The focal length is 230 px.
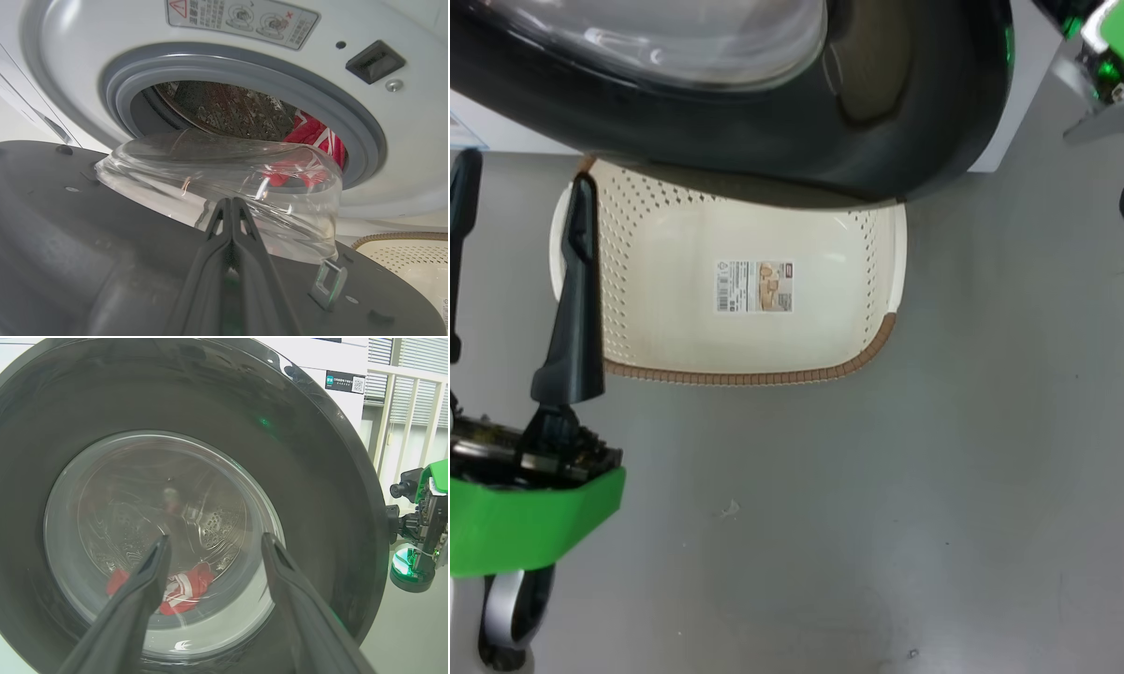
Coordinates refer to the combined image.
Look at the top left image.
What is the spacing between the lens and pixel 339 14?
12.1cm

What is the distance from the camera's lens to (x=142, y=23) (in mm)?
169

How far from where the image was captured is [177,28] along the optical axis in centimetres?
16.3

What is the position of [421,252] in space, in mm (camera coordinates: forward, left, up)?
(367, -335, -144)

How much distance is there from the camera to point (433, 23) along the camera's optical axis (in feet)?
0.362

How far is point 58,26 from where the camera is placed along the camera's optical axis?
194 mm

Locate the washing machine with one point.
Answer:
[439,140]

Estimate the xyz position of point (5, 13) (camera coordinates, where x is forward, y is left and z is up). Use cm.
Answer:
(18.8, 18.2, 12.9)

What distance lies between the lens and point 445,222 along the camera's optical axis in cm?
32.3

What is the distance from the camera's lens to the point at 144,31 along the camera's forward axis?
0.572ft

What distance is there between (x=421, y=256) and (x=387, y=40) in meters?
0.414

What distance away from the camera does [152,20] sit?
0.538 feet
